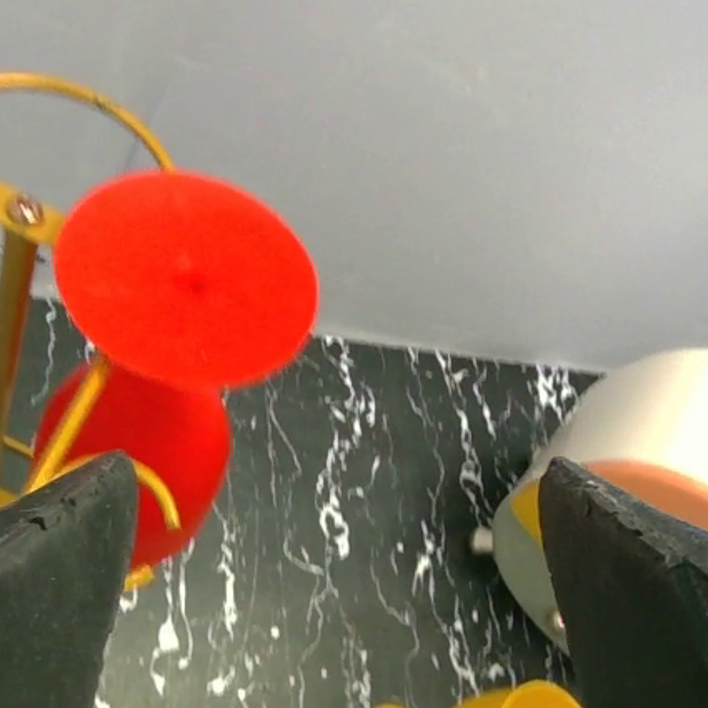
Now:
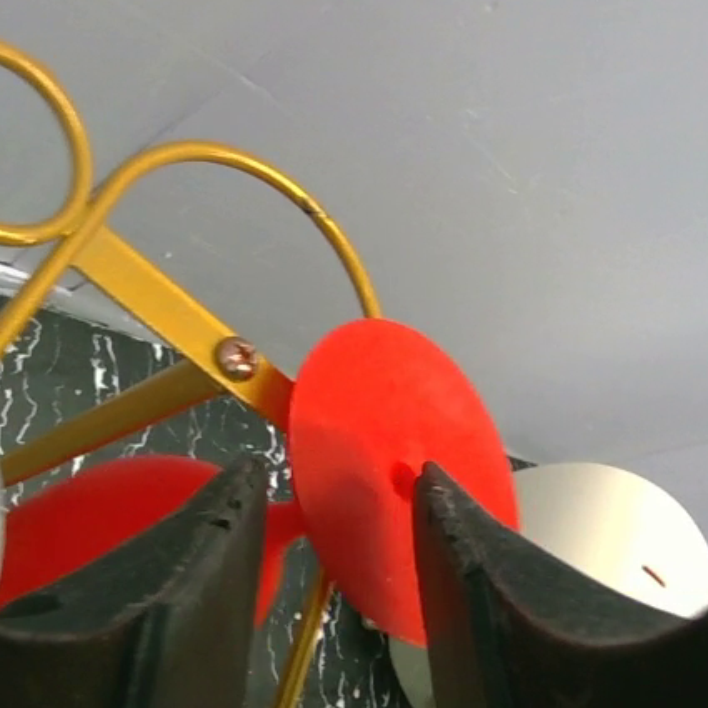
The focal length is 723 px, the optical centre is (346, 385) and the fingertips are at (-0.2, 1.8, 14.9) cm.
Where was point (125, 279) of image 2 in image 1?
out of view
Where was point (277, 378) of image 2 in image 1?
[64, 222]
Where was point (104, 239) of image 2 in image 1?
out of view
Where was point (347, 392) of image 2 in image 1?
[119, 225]
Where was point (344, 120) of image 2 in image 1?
[280, 70]
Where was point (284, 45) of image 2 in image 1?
[198, 20]
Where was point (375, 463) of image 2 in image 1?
[156, 278]
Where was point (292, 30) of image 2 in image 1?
[198, 5]
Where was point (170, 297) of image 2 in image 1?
out of view
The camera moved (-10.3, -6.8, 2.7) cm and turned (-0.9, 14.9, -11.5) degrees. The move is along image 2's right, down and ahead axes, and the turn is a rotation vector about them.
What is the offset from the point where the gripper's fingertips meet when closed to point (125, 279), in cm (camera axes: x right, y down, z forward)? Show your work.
Match in image 1: out of view, so can't triangulate
Estimated depth ≈ 13.8 cm
Right of the camera = (x − centre x) × depth / focal length = (125 − 346) × 13.8 / 723 = -4.2 cm
Down from the camera = (y − centre y) × depth / focal length = (279 − 385) × 13.8 / 723 = -2.0 cm
From the fingertips = (right, down, depth) − fingertips = (-4.2, -2.0, 13.8) − (-0.2, 1.8, 14.9) = (-4.0, -3.8, -1.1) cm
Between the fingers? no
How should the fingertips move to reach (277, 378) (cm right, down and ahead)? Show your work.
Match in image 1: (64, 222)
Lens distortion: small
Without the rotation = (64, 222) rotated by (0.9, -14.9, 11.5) degrees = (-135, 103)
Disparity in x = -135 − 277 = -412 px
Pixels from centre = -135 − 346 = -481 px
Depth = (focal length × move right − pixels from centre × move ahead) / disparity = (723 × (-10.3) − (-481) × 2.7) / (-412) = (-7446.9 − (-1298.7)) / (-412) = -6148.2 / (-412) = 14.9 cm
Right of the camera = (x − centre x) × depth / focal length = (277 − 346) × 14.9 / 723 = -1.4 cm
Down from the camera = (y − centre y) × depth / focal length = (378 − 385) × 14.9 / 723 = -0.1 cm
From the fingertips = (right, down, depth) − fingertips = (-1.4, -0.1, 14.9) − (-0.2, 1.8, 14.9) = (-1.2, -1.9, 0.0) cm
Between the fingers? maybe
